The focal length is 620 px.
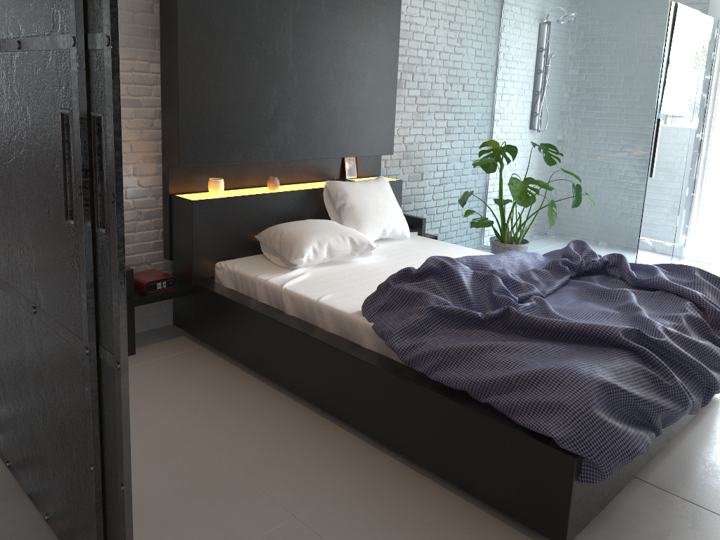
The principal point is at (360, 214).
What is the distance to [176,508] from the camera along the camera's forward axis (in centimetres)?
202

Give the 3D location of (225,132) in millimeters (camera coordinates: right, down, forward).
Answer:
(-738, -450, 3404)

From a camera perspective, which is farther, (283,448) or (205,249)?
(205,249)

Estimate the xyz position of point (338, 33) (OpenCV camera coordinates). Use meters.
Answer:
(-0.13, -1.13, 3.86)

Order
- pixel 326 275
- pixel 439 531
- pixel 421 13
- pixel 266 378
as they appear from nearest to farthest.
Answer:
pixel 439 531 → pixel 266 378 → pixel 326 275 → pixel 421 13

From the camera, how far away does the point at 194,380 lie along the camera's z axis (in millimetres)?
2905

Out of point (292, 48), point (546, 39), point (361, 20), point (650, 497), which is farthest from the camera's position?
point (546, 39)

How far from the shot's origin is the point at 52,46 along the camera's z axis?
1.48 meters

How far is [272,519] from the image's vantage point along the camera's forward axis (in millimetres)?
1992

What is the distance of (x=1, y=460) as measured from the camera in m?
2.23

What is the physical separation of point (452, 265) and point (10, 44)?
175cm

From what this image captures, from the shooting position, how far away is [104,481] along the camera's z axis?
1604mm

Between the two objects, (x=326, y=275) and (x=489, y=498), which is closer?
(x=489, y=498)

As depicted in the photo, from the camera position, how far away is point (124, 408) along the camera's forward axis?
58.1 inches

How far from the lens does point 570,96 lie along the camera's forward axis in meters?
5.04

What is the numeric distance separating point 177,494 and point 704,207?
5183 millimetres

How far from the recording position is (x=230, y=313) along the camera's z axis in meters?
3.05

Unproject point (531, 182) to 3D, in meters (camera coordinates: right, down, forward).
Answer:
(1.20, -0.22, 4.34)

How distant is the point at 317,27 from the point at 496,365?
242 centimetres

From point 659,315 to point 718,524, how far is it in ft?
2.40

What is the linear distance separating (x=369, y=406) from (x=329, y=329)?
15.8 inches

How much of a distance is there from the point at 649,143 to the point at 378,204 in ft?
7.36

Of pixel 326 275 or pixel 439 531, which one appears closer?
pixel 439 531
